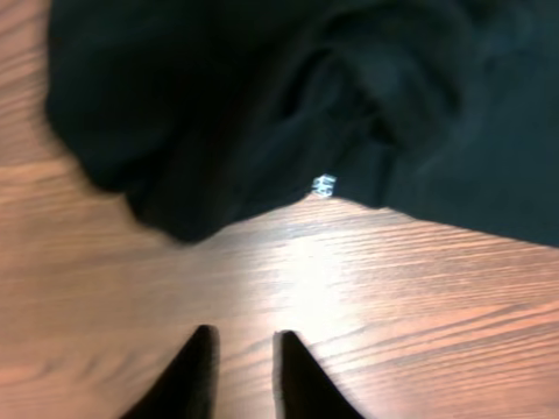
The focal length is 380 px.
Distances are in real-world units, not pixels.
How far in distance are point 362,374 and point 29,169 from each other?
28.4 cm

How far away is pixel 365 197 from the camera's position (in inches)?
9.13

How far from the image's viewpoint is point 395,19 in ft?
0.640

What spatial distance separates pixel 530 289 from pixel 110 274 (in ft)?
0.971

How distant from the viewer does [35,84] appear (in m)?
0.199

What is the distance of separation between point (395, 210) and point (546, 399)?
0.235 meters

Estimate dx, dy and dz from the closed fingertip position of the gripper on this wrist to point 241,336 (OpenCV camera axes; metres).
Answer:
(-0.021, 0.063, 0.190)

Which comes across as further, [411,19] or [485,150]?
[485,150]

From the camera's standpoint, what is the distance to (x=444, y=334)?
29.4 cm

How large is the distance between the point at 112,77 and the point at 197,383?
0.614 feet

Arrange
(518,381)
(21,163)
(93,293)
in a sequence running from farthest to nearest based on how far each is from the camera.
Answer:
(518,381), (93,293), (21,163)

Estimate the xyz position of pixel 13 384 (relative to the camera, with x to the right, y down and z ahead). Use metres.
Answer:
(-0.223, 0.147, 0.296)

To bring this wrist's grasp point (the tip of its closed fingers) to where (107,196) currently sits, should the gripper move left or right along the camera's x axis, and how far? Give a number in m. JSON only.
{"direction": "left", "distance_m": 0.100}

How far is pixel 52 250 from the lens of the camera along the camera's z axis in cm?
24.4

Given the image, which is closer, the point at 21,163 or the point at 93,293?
the point at 21,163

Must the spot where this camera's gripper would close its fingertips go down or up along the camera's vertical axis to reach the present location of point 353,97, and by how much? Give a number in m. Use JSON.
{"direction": "up", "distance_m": 0.094}

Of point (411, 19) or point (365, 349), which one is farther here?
point (365, 349)

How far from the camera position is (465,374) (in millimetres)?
314

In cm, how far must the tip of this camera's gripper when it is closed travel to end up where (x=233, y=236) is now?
15.6

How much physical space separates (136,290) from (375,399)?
217 mm

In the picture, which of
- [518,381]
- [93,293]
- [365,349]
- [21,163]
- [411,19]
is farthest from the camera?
[518,381]

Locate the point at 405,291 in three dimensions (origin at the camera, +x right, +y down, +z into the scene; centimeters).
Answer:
(8.9, 5.8, 27.5)

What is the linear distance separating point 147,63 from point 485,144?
198 mm

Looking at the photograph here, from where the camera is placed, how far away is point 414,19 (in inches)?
7.68

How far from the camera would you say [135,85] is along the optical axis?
0.203 m

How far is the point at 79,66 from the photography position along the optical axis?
0.196 metres

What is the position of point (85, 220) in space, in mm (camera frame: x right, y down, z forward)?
(-126, 7, 236)
